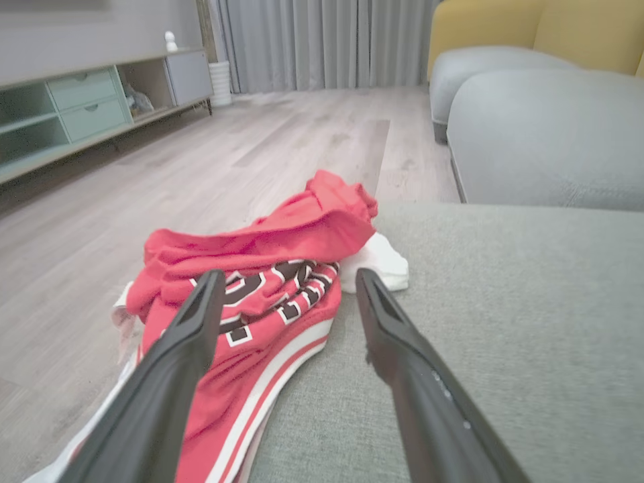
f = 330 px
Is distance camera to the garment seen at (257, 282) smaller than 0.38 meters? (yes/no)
yes
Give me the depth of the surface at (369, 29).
3.20 meters
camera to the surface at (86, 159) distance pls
1.90 meters
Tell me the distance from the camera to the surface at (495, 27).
2.35 meters
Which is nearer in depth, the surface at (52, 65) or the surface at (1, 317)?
the surface at (1, 317)
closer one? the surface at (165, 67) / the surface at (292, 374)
the surface at (292, 374)
